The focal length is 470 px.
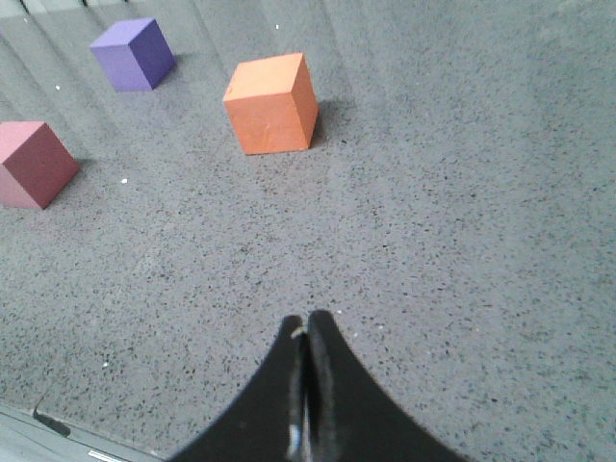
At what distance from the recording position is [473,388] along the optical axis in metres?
0.245

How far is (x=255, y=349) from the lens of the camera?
0.292 metres

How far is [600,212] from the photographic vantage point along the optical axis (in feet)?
0.977

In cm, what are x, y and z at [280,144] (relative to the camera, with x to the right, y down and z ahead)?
(-2.1, -6.6, 41.9)

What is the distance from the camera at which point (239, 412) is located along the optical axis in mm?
73

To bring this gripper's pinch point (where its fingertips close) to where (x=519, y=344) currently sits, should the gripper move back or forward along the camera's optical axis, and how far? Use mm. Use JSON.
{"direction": "forward", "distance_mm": 138}

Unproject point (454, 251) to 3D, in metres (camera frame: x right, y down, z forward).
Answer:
(0.096, 0.020, 0.305)

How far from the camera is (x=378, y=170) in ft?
1.232

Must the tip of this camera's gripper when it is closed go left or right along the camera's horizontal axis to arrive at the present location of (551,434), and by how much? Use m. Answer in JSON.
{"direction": "right", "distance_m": 0.112}

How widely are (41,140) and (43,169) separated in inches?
1.09

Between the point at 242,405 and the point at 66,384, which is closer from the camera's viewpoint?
the point at 242,405

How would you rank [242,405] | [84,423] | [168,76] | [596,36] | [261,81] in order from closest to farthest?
[242,405]
[84,423]
[261,81]
[596,36]
[168,76]

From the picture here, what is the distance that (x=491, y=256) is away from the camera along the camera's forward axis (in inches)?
11.64

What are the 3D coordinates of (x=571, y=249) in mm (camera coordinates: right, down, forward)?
(159, 18, 285)

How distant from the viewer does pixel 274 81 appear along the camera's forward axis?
15.46 inches

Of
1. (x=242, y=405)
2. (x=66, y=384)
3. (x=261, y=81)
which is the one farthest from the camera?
(x=261, y=81)

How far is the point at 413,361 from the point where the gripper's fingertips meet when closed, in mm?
163

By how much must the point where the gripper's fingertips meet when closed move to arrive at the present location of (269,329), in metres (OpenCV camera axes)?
(-0.025, 0.037, 0.183)

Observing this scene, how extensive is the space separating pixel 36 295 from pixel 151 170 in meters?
0.147

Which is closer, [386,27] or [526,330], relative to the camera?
[526,330]

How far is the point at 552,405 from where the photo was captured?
0.755ft

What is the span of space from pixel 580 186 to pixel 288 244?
0.201m

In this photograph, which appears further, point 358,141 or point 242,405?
point 358,141

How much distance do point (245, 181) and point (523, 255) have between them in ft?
0.741

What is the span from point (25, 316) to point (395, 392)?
28.3cm

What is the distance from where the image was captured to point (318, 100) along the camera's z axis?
46.8 cm

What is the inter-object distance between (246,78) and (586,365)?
1.051 feet
